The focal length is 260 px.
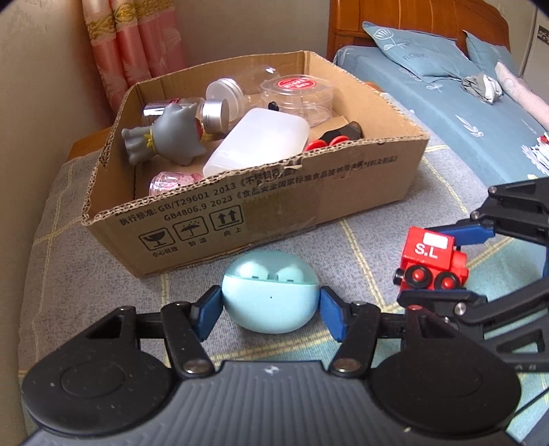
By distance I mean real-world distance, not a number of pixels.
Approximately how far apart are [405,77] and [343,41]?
0.415 metres

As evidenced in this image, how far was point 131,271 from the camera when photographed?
0.171 metres

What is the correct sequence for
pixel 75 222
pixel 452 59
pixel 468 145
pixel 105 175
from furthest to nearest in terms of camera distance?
pixel 452 59
pixel 468 145
pixel 75 222
pixel 105 175

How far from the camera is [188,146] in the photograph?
21.4 cm

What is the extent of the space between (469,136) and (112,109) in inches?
36.74

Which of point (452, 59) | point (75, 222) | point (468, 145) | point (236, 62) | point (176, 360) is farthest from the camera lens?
point (452, 59)

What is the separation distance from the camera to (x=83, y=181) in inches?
9.80

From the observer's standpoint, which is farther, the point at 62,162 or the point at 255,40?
the point at 255,40

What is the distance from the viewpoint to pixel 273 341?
158mm

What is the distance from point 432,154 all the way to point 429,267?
21.0 centimetres

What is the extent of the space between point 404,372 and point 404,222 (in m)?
0.185

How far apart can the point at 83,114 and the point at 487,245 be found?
700 mm

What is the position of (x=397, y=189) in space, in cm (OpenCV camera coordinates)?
(10.8, -3.6, 20.0)

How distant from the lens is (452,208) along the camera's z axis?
22.2 centimetres

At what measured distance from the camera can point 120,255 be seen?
5.98 inches

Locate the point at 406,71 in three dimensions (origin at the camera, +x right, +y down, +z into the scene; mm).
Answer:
(531, -633, 761)

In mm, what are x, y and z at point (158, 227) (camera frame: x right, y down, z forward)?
(-69, -2, 145)

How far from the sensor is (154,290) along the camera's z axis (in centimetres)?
17.9

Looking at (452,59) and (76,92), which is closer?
(76,92)

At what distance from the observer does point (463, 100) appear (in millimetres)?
648

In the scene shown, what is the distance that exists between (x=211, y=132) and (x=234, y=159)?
3.56 inches

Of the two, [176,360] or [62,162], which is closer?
[176,360]

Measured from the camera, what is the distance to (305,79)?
0.263m
